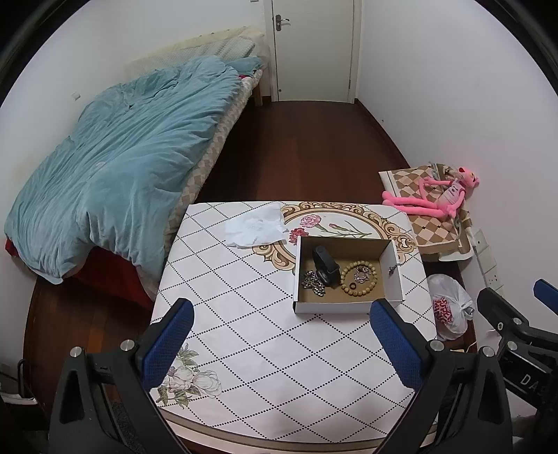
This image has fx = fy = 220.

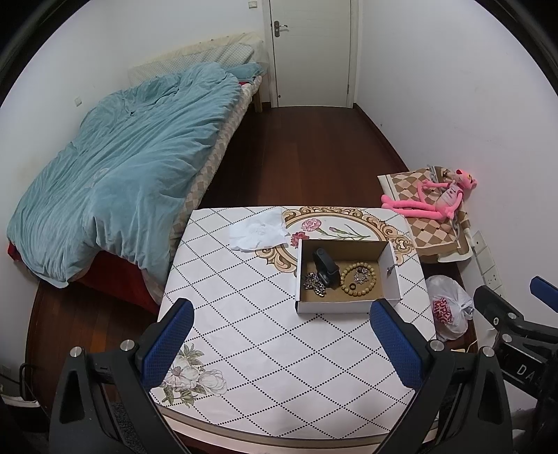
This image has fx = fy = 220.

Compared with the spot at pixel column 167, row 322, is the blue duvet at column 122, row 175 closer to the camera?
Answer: No
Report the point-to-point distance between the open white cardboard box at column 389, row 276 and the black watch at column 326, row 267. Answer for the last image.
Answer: 0.123 meters
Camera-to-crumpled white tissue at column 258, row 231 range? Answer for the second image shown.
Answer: 0.478 meters
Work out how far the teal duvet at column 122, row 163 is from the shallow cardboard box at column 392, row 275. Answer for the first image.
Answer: 0.634 meters
